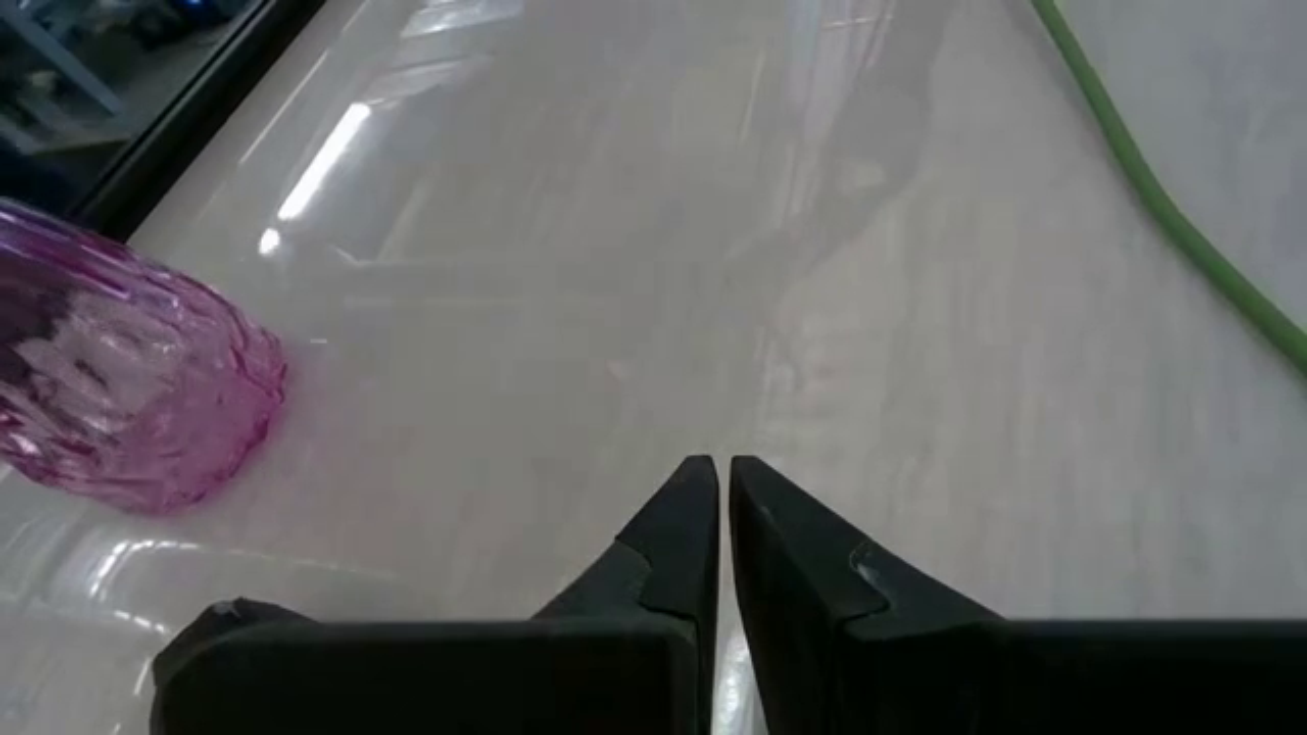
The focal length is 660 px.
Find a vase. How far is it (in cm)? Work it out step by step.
Location: (123, 388)
Edges: (67, 488), (157, 264)
Apparent size = √((157 − 67)² + (488 − 264)²) = 241 px
Real size ≈ 6.2 cm
Distance = focal length × real size / apparent size = 660 × 6.2 / 241 = 17.0 cm
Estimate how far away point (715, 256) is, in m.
0.19
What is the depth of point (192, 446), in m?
0.17
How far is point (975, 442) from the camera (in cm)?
14.3
